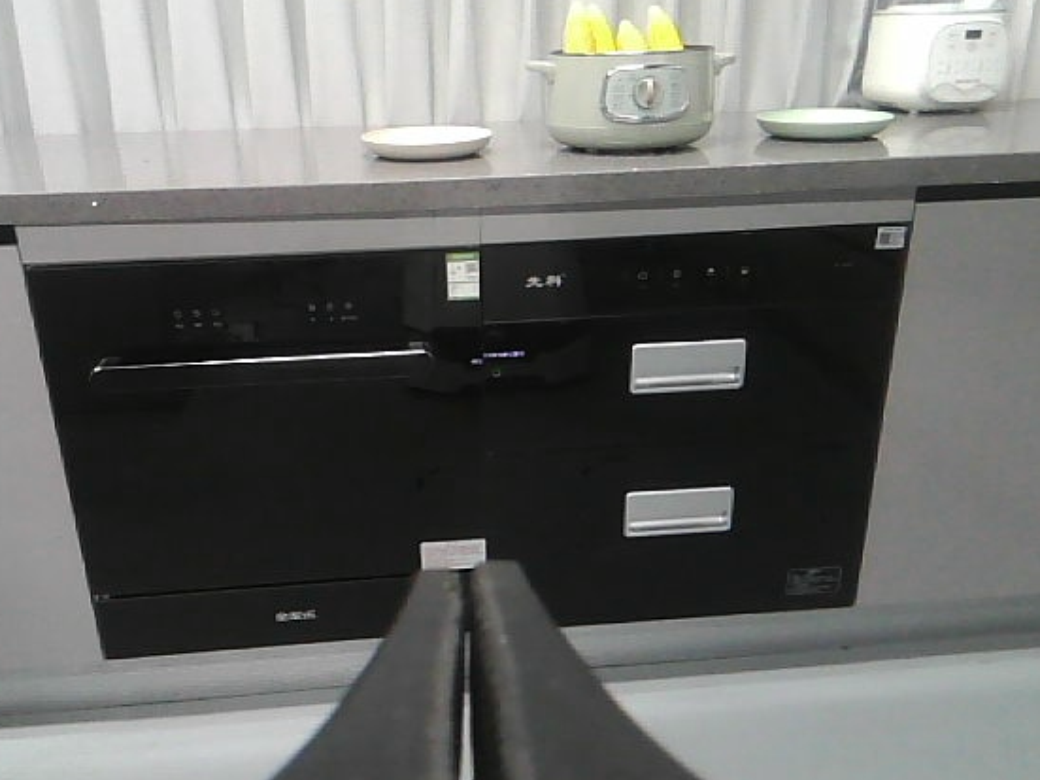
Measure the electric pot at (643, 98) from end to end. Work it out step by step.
Physical size: about 23.4 cm
Edge pixels: (546, 103), (712, 96)
Apparent size = sqrt((712 - 546)^2 + (103 - 96)^2) = 166 px
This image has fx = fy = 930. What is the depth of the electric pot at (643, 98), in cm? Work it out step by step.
Distance = focal length * physical size / apparent size = 930 * 23.4 / 166 = 131.1 cm
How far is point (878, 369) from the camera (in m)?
1.363
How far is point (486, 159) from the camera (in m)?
1.346
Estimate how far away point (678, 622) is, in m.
1.519
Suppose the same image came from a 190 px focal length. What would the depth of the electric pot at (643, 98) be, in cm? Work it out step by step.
Distance = focal length * physical size / apparent size = 190 * 23.4 / 166 = 26.8 cm
